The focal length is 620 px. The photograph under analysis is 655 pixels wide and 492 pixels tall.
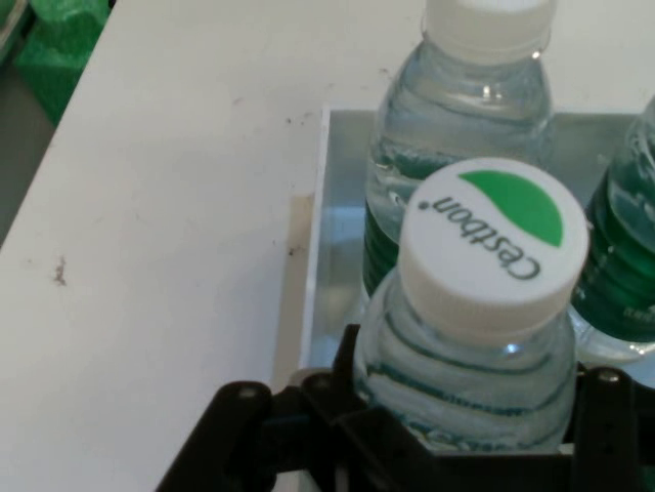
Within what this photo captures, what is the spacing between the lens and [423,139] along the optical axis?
18.2 cm

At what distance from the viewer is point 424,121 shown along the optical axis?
0.179m

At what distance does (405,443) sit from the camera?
0.105 meters

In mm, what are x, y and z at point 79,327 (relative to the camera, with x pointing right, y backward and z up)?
(-126, -317, -42)

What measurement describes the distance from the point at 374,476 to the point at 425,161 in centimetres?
10.9

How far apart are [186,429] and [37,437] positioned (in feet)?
0.229

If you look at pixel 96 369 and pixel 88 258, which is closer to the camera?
pixel 96 369

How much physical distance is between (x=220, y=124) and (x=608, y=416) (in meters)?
0.311

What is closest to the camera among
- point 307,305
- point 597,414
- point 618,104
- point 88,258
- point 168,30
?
point 597,414

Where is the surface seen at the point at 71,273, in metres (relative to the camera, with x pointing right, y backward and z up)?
(-0.138, -0.334, -0.015)

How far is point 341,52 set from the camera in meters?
0.409

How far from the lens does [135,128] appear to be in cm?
38.5

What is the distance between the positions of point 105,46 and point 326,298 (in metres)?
0.248

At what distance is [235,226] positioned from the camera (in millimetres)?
344

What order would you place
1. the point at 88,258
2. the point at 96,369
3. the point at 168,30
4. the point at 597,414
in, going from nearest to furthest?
the point at 597,414, the point at 96,369, the point at 88,258, the point at 168,30

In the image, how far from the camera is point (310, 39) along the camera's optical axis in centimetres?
41.7

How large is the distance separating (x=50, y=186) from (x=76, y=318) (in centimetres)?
9.1

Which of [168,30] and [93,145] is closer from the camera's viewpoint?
[93,145]

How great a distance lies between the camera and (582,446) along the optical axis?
0.105 m

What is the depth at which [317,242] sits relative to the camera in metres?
0.243

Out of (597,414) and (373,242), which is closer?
(597,414)

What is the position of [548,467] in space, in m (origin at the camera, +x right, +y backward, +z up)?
(0.037, -0.105, -0.037)

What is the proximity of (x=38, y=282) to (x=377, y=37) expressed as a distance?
25.8 centimetres
